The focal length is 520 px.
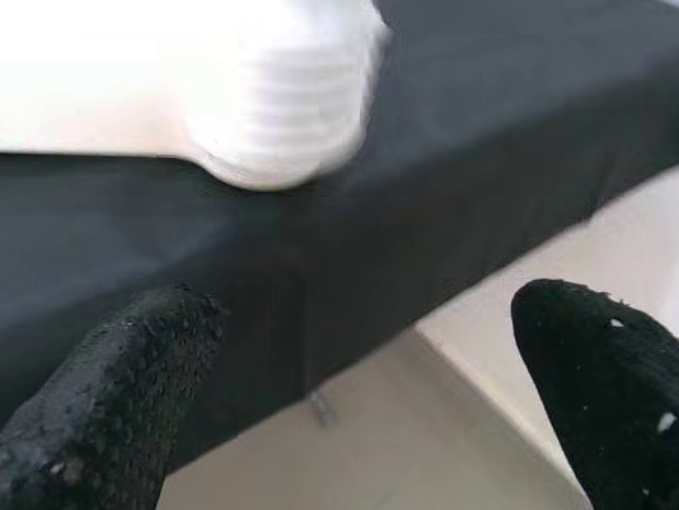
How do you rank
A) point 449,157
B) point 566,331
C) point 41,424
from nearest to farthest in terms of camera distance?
1. point 41,424
2. point 566,331
3. point 449,157

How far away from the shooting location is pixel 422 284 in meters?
0.250

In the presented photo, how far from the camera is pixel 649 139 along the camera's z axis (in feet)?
1.048

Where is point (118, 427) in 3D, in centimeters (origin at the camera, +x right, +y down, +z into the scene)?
(-2.7, 2.1, 6.3)

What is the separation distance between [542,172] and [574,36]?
112 millimetres

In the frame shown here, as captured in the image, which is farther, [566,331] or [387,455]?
[387,455]

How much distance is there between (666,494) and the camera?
0.062m

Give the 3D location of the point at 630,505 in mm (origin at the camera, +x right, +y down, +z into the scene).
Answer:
(38, 33, 68)

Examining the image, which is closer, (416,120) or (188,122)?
(188,122)

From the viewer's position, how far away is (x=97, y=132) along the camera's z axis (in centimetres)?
18.3

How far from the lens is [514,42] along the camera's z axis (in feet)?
0.973

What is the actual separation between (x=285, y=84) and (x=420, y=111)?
0.100 meters

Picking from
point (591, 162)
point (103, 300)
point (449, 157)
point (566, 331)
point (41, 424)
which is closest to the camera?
point (41, 424)

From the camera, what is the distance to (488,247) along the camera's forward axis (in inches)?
10.59

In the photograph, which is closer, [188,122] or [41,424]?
[41,424]

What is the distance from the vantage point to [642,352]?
71 millimetres

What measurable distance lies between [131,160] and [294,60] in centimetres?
7.9

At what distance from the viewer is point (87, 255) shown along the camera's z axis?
16.0 cm

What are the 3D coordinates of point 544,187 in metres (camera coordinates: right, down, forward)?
(0.107, -0.035, 0.272)

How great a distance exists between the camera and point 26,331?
0.467 ft

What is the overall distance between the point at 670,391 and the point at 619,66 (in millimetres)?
289

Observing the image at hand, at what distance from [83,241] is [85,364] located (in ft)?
0.362

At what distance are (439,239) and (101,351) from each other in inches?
7.40
